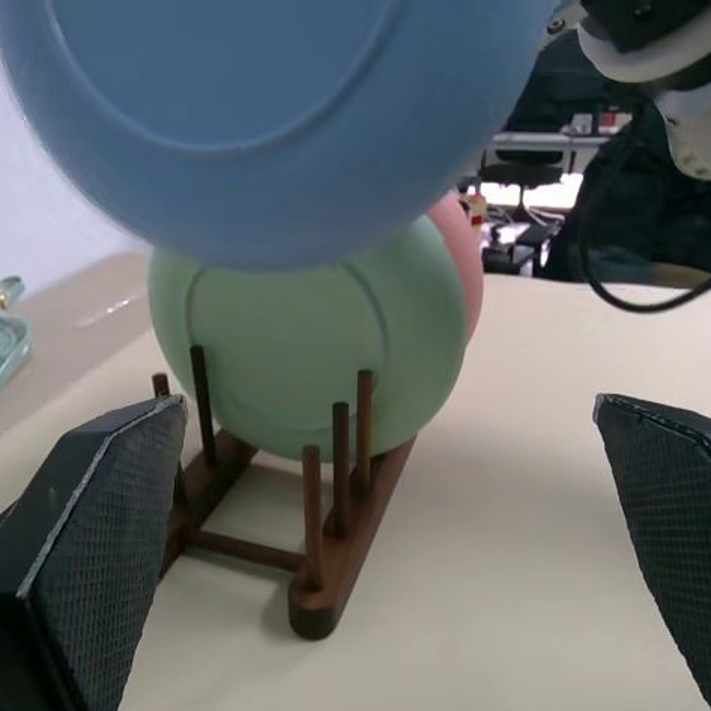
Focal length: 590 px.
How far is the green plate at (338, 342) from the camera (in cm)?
34.3
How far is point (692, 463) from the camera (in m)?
0.075
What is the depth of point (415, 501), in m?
0.358
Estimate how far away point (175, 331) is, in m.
0.341
